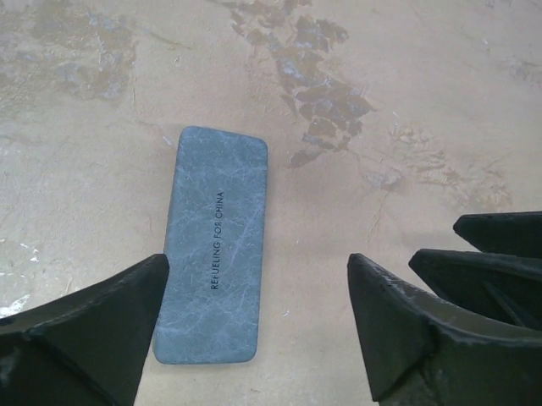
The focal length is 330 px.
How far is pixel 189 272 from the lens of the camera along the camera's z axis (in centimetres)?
21.4

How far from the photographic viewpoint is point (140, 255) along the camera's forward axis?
9.36 inches

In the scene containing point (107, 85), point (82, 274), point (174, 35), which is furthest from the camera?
point (174, 35)

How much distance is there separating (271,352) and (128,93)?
232 mm

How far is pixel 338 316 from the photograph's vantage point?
0.28 metres

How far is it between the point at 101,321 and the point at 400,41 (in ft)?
1.34

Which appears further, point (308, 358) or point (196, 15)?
point (196, 15)

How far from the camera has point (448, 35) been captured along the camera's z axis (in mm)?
408

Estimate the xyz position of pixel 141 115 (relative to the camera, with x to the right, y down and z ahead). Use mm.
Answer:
(-106, -71, 259)

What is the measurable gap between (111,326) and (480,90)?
470 mm

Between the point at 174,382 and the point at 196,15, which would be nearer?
the point at 174,382

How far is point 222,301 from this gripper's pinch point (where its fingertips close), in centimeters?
8.3

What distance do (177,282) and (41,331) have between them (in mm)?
147

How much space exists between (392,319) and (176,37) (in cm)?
28.5

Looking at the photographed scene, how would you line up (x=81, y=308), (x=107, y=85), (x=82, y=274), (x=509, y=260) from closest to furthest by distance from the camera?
(x=81, y=308) → (x=509, y=260) → (x=82, y=274) → (x=107, y=85)

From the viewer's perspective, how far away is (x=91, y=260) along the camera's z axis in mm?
227

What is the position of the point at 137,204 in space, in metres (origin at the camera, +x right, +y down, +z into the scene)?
(-0.102, -0.001, 0.244)

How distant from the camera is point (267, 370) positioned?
0.25 metres

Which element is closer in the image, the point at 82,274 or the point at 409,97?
the point at 82,274

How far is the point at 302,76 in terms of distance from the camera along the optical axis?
31.9cm

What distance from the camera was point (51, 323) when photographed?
0.07 meters

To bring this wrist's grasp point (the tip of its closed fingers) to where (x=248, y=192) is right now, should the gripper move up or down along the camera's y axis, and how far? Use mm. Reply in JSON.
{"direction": "up", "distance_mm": 35}

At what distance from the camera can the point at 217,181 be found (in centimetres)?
23.3

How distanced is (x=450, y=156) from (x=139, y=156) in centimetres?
32.1

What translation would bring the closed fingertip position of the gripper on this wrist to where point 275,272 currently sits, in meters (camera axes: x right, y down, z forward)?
(0.009, 0.030, 0.121)

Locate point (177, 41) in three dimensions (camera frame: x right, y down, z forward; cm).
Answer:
(-8.4, -14.2, 28.2)

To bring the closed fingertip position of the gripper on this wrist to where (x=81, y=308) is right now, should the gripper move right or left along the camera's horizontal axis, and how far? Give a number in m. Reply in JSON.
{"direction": "left", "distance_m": 0.040}
